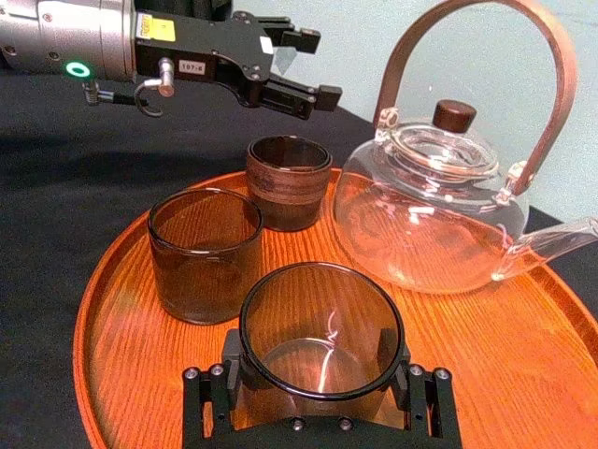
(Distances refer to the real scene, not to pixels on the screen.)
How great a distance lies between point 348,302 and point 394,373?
42mm

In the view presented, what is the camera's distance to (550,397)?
0.690ft

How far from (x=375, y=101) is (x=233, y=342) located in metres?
0.513

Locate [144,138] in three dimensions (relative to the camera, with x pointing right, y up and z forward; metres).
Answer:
(-0.194, 0.113, 0.454)

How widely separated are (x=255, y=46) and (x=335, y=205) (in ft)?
0.459

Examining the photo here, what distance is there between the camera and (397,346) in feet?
0.528

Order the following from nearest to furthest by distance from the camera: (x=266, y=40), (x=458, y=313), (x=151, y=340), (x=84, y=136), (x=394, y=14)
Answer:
(x=151, y=340) → (x=458, y=313) → (x=266, y=40) → (x=84, y=136) → (x=394, y=14)

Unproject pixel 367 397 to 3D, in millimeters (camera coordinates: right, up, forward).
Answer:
(27, -67, 148)

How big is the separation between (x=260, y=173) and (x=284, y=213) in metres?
0.040

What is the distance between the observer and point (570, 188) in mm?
392

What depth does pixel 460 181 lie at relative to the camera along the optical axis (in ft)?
0.798

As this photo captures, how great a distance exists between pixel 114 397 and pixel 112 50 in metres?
0.229

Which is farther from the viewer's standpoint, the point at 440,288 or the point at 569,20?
the point at 569,20

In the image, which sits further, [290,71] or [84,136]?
[290,71]

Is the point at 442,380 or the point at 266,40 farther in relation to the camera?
the point at 266,40

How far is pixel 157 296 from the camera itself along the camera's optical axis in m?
0.245

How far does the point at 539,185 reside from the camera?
41.7 centimetres

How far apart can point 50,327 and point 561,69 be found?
0.326m

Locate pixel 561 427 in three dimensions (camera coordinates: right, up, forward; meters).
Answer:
(0.139, -0.106, 0.196)

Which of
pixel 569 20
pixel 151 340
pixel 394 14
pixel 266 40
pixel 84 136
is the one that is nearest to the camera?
pixel 151 340

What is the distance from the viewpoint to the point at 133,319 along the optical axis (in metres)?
0.228

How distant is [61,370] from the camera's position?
0.199 m

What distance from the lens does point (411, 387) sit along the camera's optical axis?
148mm
